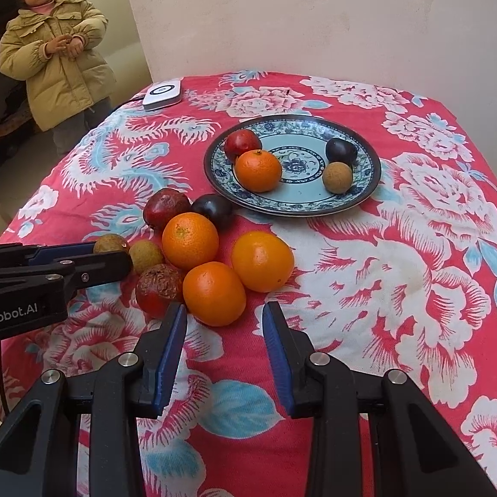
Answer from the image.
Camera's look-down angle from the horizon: 53 degrees
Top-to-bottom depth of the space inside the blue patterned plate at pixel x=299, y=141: 1.2 cm
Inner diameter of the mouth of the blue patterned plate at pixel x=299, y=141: 14.0 cm
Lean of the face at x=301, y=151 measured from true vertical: 89 degrees
